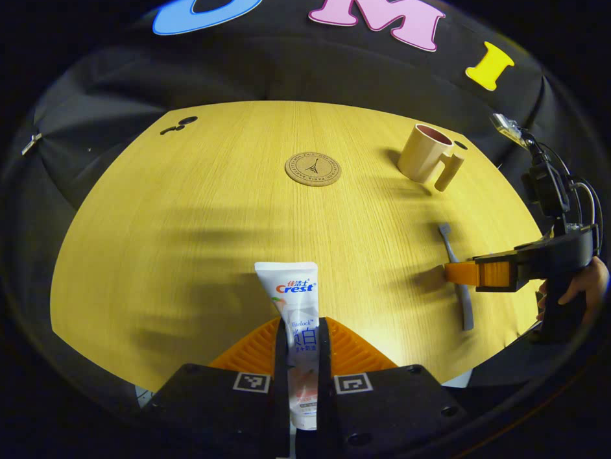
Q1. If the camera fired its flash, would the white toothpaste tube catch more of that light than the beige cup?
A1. yes

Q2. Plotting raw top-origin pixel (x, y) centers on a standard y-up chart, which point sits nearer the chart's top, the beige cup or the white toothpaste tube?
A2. the white toothpaste tube

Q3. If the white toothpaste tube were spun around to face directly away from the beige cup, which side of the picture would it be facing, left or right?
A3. left

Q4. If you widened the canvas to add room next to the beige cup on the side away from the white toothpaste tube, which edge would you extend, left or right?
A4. right

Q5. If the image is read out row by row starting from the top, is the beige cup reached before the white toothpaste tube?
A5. yes

